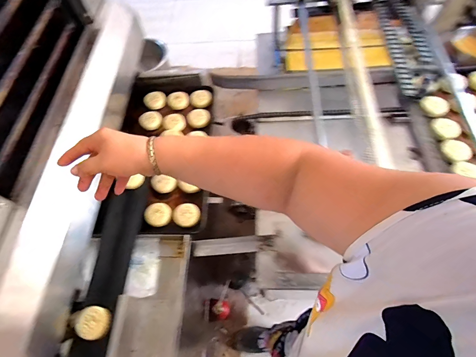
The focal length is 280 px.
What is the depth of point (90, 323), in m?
0.672
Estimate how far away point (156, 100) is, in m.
1.083
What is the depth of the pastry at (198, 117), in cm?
104.4
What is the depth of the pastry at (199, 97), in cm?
109.1
